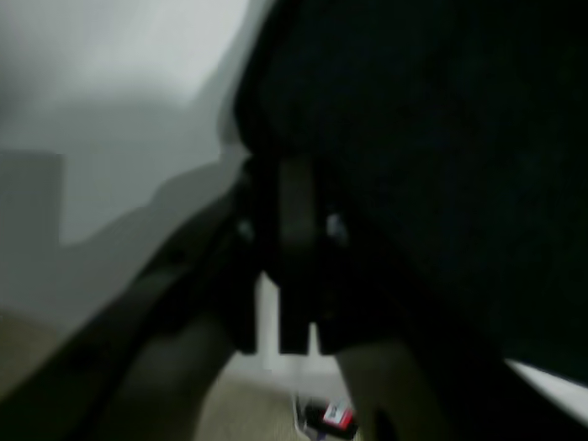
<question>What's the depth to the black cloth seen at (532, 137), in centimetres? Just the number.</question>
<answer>13.1</answer>
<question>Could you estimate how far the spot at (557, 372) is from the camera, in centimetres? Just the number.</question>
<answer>14.7</answer>
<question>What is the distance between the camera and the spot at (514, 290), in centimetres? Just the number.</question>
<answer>14.0</answer>
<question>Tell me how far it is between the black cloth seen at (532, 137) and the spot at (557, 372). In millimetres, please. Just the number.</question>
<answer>74</answer>
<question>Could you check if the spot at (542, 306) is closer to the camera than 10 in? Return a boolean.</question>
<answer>true</answer>
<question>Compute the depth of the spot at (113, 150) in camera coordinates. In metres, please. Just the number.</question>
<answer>0.130</answer>
